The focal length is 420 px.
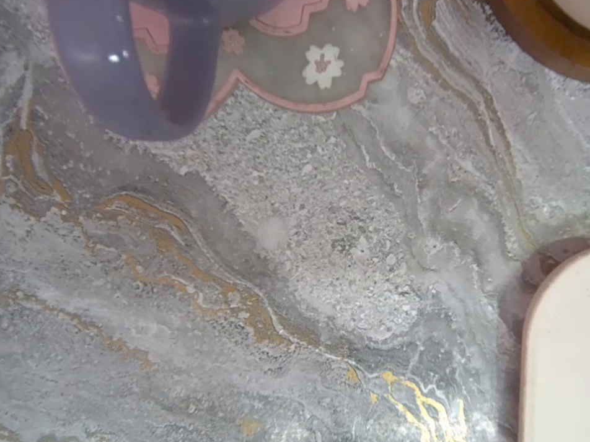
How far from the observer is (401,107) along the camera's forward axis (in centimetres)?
15.6

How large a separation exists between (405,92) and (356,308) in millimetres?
79

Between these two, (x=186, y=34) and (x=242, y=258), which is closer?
(x=186, y=34)

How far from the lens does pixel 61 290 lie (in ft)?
0.605

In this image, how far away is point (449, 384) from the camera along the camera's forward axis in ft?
0.515

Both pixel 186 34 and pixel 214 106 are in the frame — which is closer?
pixel 186 34

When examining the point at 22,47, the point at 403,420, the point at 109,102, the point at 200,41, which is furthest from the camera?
the point at 22,47

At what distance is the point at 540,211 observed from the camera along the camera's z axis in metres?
0.147

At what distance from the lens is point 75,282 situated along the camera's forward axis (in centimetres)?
18.3

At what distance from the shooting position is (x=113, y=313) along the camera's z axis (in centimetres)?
18.1

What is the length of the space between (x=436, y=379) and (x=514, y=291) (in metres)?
0.046

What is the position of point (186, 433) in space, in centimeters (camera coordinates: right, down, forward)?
(-4.3, 8.2, 17.9)

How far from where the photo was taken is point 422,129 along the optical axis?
15.5 cm

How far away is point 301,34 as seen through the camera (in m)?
0.160

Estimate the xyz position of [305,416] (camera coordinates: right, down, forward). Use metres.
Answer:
(0.005, 0.076, 0.169)

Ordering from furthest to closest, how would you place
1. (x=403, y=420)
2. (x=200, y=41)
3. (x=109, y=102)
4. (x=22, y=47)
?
(x=22, y=47), (x=403, y=420), (x=200, y=41), (x=109, y=102)

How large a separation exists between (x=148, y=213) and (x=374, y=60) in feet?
0.329

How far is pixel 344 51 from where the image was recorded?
0.158 meters

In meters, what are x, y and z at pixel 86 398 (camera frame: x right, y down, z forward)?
(-0.081, 0.068, 0.185)

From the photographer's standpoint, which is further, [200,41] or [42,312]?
[42,312]

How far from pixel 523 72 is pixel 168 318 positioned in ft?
0.533

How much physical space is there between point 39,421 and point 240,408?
0.265ft

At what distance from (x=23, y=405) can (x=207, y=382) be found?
0.074m
